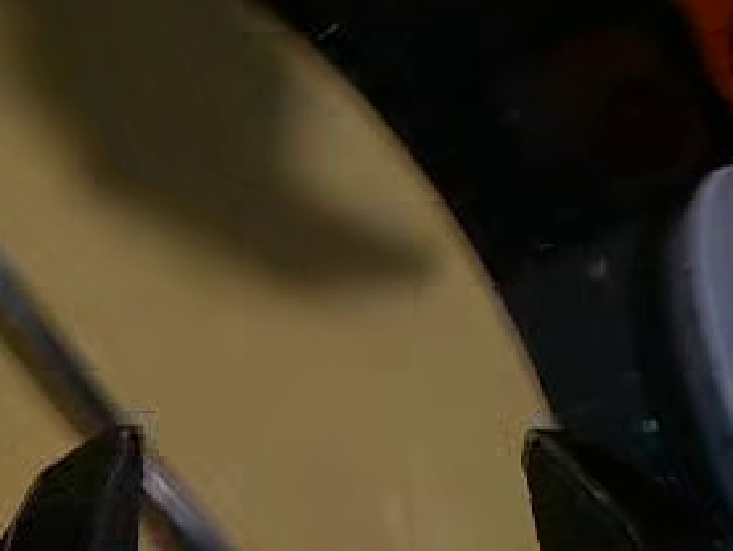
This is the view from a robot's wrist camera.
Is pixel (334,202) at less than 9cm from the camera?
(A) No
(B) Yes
(A)
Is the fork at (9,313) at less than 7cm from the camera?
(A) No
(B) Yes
(A)
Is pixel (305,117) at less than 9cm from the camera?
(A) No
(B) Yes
(A)
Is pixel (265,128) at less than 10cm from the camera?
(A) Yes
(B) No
(B)
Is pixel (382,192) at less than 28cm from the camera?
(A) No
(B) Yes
(B)
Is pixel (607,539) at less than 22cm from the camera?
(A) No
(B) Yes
(B)
